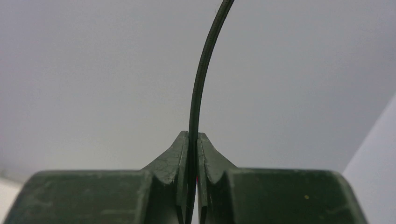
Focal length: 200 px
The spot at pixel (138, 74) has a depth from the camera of 53.9 cm.
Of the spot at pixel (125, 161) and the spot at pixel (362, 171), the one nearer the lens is the spot at pixel (362, 171).
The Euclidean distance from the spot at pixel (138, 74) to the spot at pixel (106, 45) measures 10.9 cm.
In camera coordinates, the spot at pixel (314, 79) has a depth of 49.0 cm.
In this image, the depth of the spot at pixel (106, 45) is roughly 52.6 cm.
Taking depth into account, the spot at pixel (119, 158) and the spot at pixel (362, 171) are 69.5 cm apart.
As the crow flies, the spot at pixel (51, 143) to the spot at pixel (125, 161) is 26.5 cm.
